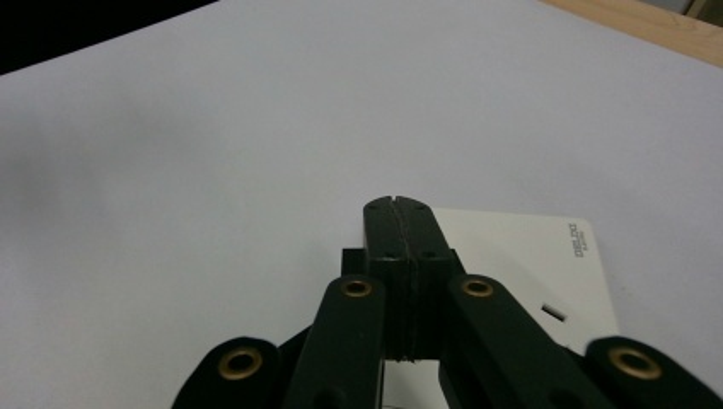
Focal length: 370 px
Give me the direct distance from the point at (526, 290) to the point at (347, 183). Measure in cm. 10.4 cm
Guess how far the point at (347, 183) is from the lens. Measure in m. 0.200 m
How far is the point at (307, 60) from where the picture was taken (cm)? 27.8 cm
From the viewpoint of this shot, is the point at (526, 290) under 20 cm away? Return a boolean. true
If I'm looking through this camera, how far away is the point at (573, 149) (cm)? 20.1 cm
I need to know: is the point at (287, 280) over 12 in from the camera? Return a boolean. false
